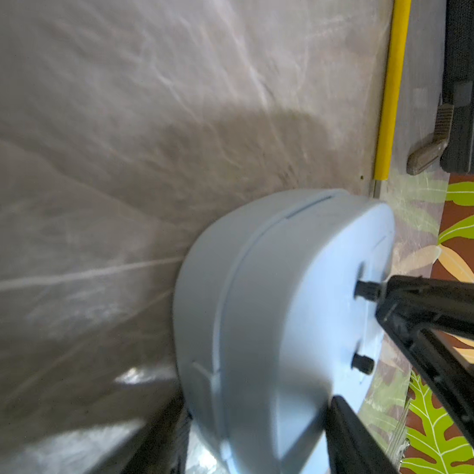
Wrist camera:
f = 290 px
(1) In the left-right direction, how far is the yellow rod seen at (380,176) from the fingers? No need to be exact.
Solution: For the yellow rod seen at (380,176): 0.08 m to the right.
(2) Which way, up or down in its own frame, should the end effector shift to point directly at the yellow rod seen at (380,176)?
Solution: In the end effector's frame, pointing straight at the yellow rod seen at (380,176) requires the gripper to move up.
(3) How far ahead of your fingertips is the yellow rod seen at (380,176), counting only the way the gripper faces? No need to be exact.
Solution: Looks like 0.14 m.
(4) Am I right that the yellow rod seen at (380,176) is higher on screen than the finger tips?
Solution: Yes.
